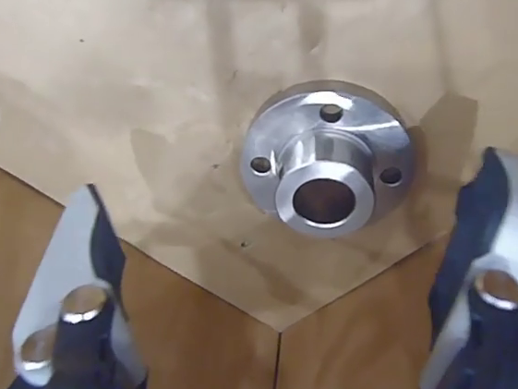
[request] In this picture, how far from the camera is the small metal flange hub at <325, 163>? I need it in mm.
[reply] 123
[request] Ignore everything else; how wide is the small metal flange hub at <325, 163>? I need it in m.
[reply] 0.056
